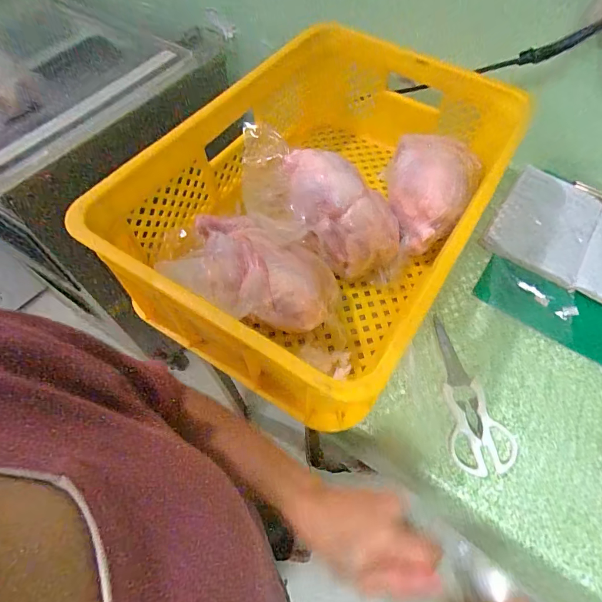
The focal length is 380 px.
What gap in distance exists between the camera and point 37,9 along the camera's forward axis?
26.14 inches

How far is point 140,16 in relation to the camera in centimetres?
82.4

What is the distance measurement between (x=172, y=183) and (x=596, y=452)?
0.59 metres

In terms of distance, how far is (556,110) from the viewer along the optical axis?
1.914 ft

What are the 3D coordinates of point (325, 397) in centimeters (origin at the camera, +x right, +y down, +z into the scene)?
(2.9, 10.9, 43.1)

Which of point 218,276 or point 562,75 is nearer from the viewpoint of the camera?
point 218,276

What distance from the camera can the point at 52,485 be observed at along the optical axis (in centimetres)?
16.7

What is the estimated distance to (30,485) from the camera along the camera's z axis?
0.534 ft

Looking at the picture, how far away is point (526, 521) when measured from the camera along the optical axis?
389 millimetres

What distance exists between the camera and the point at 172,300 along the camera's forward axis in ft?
1.15

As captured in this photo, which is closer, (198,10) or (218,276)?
(218,276)

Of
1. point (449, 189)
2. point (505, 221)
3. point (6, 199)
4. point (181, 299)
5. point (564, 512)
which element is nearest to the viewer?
point (181, 299)

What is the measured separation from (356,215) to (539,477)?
372mm

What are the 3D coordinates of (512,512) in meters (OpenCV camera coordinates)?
(0.228, 0.228, 0.394)

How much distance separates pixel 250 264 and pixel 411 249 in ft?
0.80

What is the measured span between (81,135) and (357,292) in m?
0.51

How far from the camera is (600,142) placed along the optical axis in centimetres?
59.5

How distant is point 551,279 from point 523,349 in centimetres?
12.3

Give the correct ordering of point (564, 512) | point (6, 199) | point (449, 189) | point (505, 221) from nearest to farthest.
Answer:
1. point (564, 512)
2. point (449, 189)
3. point (505, 221)
4. point (6, 199)

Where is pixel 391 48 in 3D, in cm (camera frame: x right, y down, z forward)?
(13.4, -37.0, 55.8)

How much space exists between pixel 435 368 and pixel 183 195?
1.279ft

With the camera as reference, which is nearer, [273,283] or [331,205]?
[273,283]

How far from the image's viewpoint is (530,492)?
404mm
